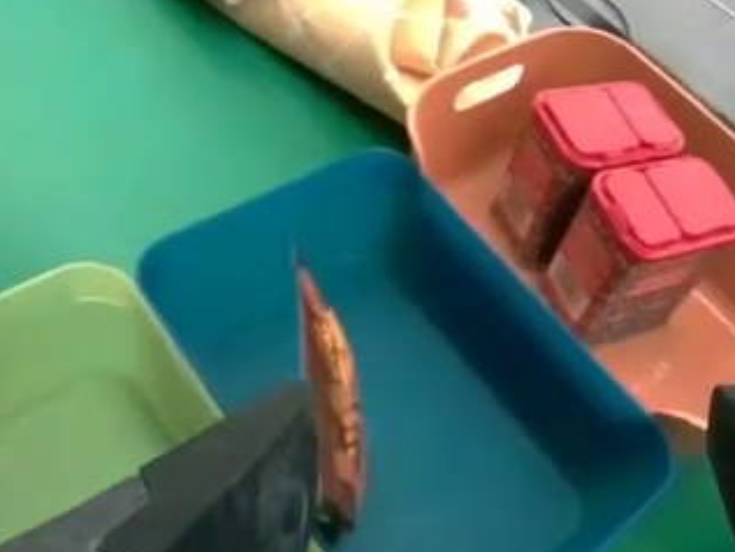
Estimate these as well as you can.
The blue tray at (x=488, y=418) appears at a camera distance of 34 centimeters.
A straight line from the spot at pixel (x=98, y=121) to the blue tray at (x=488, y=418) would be 25 centimeters long.
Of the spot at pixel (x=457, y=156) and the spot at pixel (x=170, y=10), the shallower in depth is the spot at pixel (x=457, y=156).
